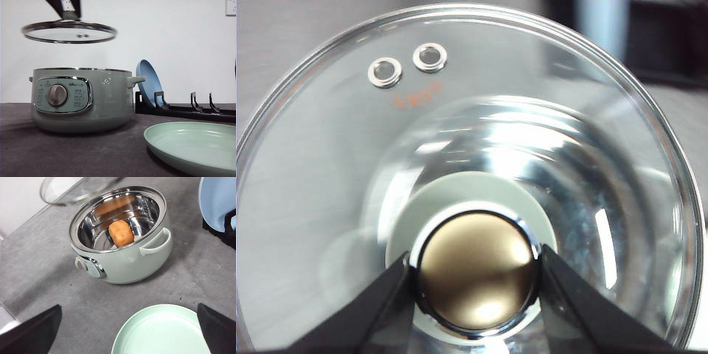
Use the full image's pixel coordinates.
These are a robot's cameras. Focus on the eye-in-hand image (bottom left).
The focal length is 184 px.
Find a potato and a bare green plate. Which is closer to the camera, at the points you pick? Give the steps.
Potato: at (121, 233), depth ~ 45.2 cm
Bare green plate: at (162, 337), depth ~ 36.1 cm
Compare the depths: 36.1 < 45.2
Closer to the camera: bare green plate
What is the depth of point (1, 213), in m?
1.371
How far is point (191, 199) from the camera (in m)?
0.619
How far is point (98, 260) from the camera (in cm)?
38.5
